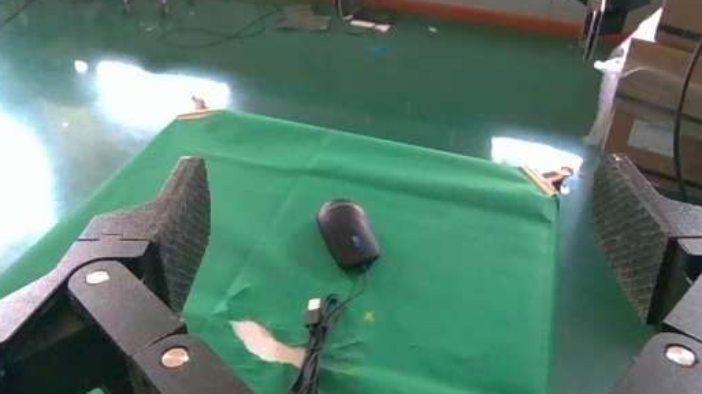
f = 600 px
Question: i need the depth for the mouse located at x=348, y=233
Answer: About 0.709 meters.

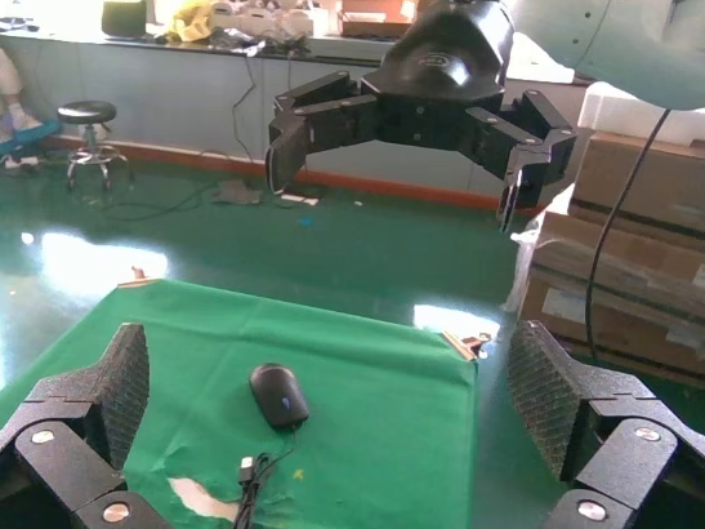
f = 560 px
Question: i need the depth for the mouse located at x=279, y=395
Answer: About 0.710 meters.

